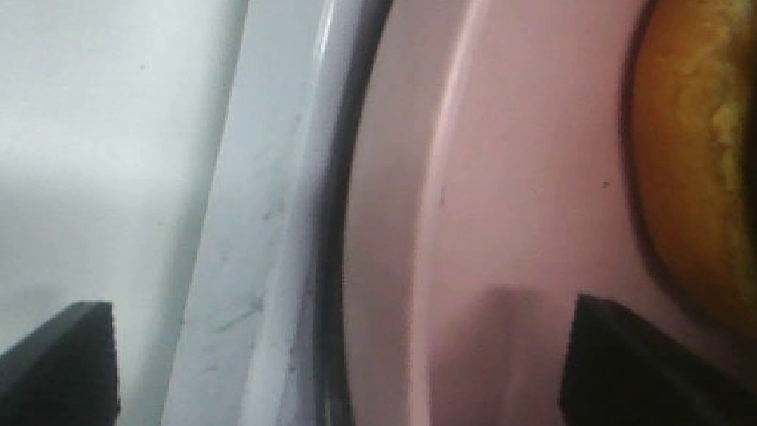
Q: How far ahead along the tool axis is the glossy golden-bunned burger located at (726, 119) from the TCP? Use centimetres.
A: 4.3cm
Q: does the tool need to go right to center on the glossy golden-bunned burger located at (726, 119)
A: yes
